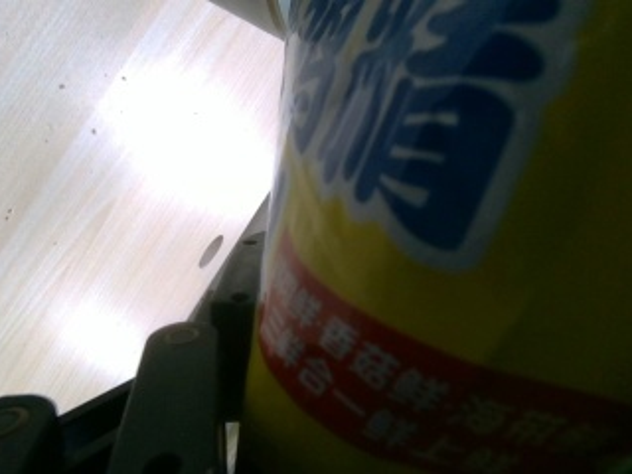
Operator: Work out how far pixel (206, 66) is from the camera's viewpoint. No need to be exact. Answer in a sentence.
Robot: Pixel (206, 66) sits 0.27 m from the camera.
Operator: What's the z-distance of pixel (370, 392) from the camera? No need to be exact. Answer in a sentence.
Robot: The depth at pixel (370, 392) is 0.06 m.
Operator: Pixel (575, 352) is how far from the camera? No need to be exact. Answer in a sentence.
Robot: Pixel (575, 352) appears at a camera distance of 0.05 m.
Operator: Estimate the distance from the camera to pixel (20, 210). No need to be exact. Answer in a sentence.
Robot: Along the camera's viewing axis, pixel (20, 210) is 0.21 m out.
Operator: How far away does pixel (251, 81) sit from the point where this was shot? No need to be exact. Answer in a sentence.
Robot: In this image, the depth of pixel (251, 81) is roughly 0.32 m.
